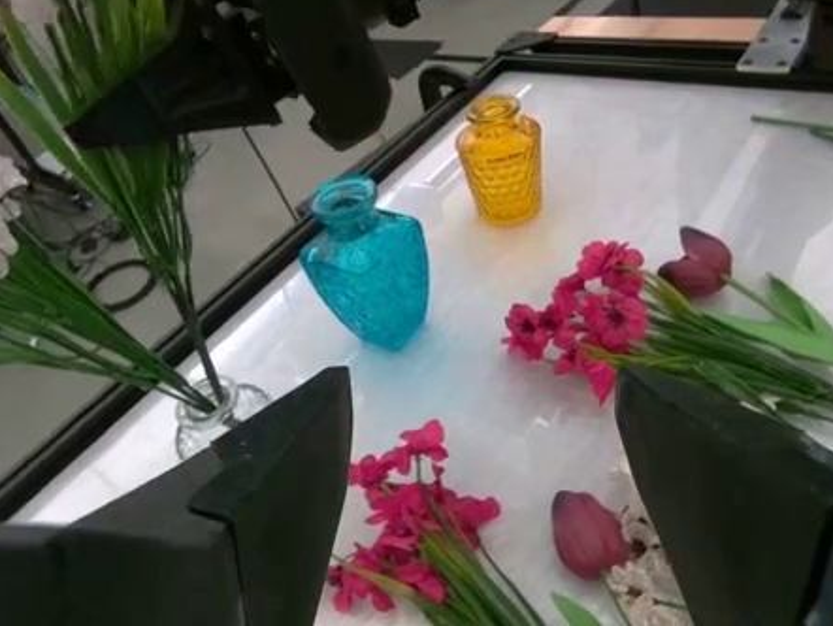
How far must the jaws travel forward to reach the level of the yellow vase at [500, 136], in meters? A rough figure will do.
0.44m
Straight-line distance, gripper fingertips to the turquoise vase at [366, 257], in meters? A rough figure will do.
0.31m
Which way is the yellow vase at [500, 136] from the fingertips, left or right, and how far, in meters? A rough figure will do.
Right by 0.05m
